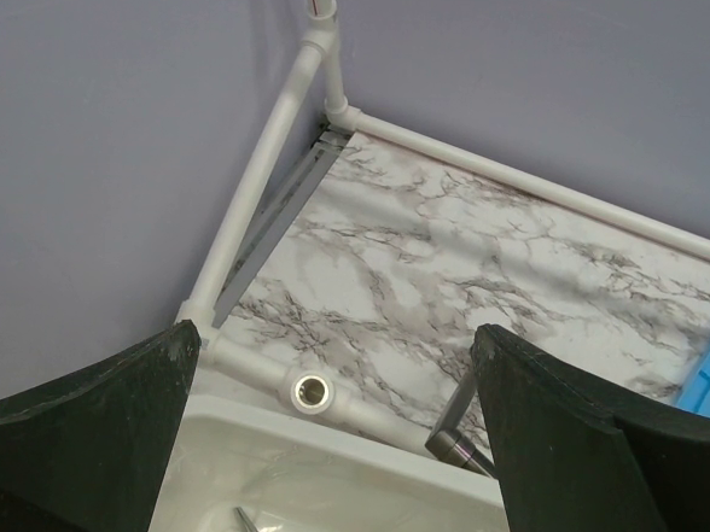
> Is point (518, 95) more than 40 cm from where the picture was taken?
yes
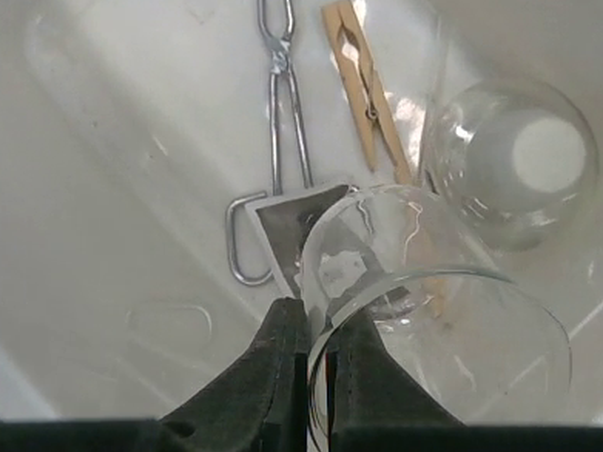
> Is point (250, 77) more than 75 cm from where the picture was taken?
no
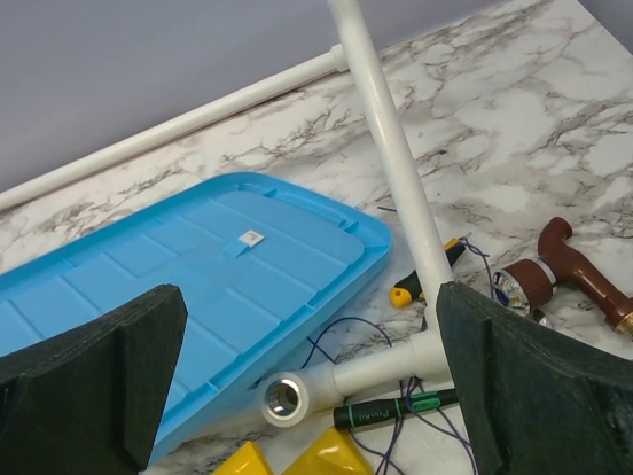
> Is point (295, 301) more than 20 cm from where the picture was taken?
yes
